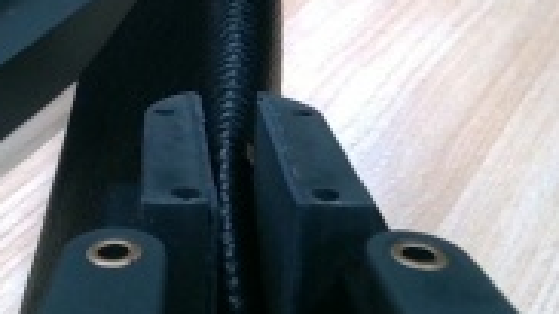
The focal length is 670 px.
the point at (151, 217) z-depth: 7.7cm.
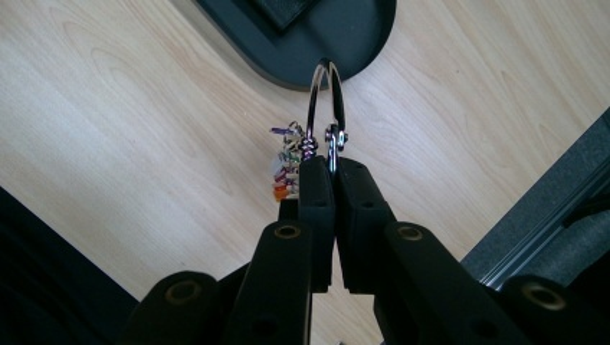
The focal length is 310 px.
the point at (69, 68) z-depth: 26.8cm.
